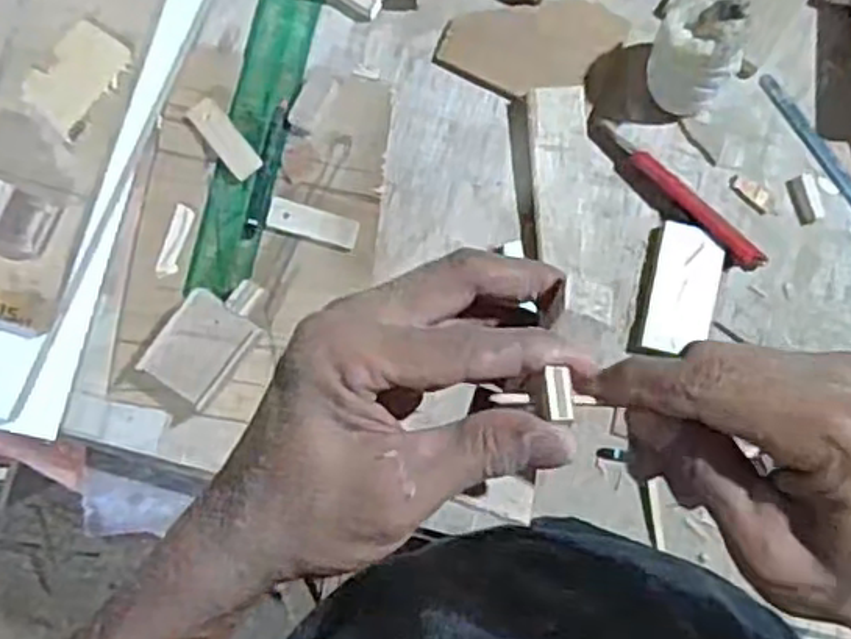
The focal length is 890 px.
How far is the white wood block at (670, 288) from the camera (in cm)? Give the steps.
Edge pixels: (691, 225), (663, 356)
Actual span parallel to the image plane ≈ 10.7 cm
Span in pixels = √((691 - 663)² + (356 - 225)²) = 134 px
Depth = focal length · actual span / span in pixels = 890 · 10.7 / 134 = 71.1 cm
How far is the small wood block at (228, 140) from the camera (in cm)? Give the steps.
Edge pixels: (194, 104), (252, 176)
Actual span parallel to the image plane ≈ 7.1 cm
Span in pixels = √((252 - 194)² + (176 - 104)²) = 92 px
Depth = focal length · actual span / span in pixels = 890 · 7.1 / 92 = 68.7 cm
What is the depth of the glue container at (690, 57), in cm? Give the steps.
Edge pixels: (695, 8), (695, 117)
Actual span parallel to the image plane ≈ 8.2 cm
Span in pixels = 117 - 8 = 109 px
Depth = focal length · actual span / span in pixels = 890 · 8.2 / 109 = 67.0 cm
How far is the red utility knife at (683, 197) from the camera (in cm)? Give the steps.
Edge pixels: (600, 127), (760, 268)
Actual span parallel to the image plane ≈ 17.2 cm
Span in pixels = √((760 - 600)² + (268 - 127)²) = 213 px
Depth = focal length · actual span / span in pixels = 890 · 17.2 / 213 = 71.9 cm
